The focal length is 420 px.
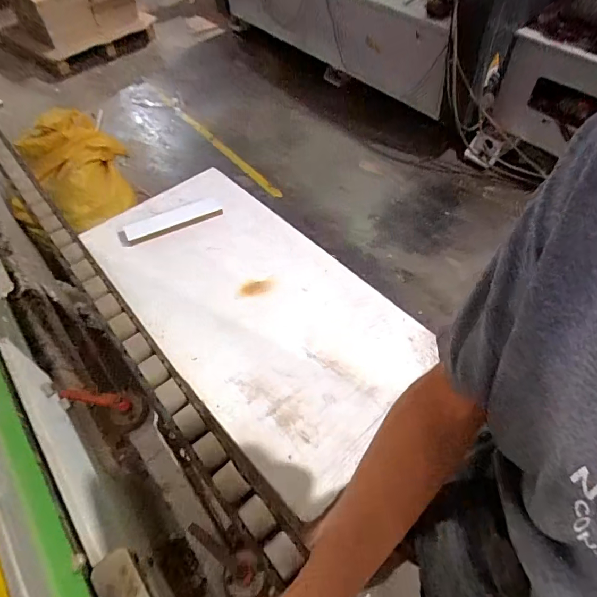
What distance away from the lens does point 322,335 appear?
695 mm

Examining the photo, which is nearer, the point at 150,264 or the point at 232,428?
the point at 232,428

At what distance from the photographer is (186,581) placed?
1.838ft

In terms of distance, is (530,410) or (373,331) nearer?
(530,410)

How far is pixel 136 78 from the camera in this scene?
248.3 centimetres

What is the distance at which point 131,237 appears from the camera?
82.2 cm

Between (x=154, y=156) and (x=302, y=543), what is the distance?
2.313 m

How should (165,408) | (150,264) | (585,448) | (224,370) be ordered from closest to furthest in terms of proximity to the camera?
(585,448), (165,408), (224,370), (150,264)

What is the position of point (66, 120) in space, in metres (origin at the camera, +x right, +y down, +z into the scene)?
(-1.064, -0.816, 1.928)

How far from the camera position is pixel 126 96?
244.4 cm

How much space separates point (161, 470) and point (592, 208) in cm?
60.2

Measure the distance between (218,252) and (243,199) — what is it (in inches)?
5.30

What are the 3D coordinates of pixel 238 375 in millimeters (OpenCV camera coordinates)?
(-92, 118, 650)

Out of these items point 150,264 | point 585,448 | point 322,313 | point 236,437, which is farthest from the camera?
point 150,264

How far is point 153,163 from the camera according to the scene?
2.309 meters

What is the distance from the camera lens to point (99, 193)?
1.595 metres

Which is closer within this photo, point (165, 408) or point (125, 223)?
point (165, 408)

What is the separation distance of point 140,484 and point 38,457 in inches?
8.41

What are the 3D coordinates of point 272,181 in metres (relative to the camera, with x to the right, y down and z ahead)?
(-0.152, -0.701, 2.470)

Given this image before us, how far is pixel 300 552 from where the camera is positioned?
0.392 metres

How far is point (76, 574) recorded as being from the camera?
34.7cm

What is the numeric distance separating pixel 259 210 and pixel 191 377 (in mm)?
366

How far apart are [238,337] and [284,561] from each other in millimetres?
366
